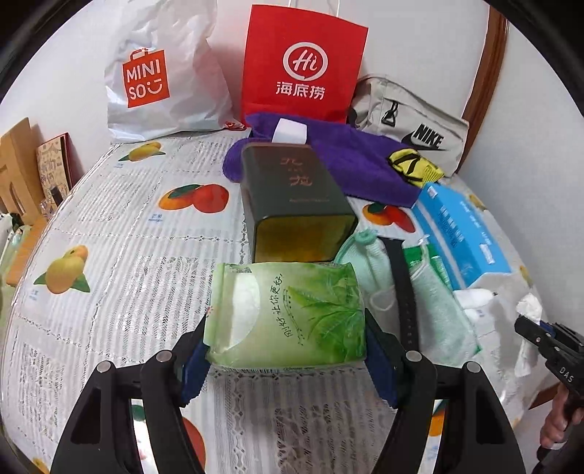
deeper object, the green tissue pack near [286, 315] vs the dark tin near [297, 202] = dark tin
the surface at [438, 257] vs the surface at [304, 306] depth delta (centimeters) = 10
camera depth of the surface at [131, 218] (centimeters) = 20
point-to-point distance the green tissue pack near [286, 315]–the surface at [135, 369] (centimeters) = 7
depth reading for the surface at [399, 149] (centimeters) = 40
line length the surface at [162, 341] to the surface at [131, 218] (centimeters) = 15
